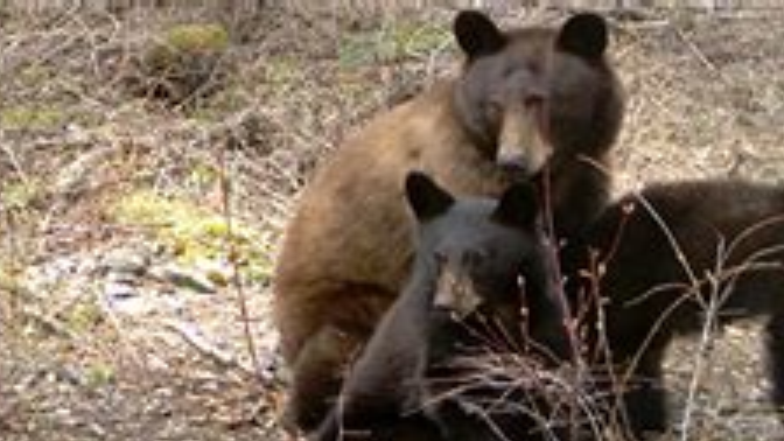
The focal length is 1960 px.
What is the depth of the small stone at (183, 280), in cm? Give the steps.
Edges: (151, 270), (216, 290)
Physical span ≈ 27.5 cm
Apparent span = √((216 − 151)² + (290 − 270)²) = 68 px
Depth = focal length × physical span ÷ apparent span = 1960 × 27.5 ÷ 68 = 792.6 cm
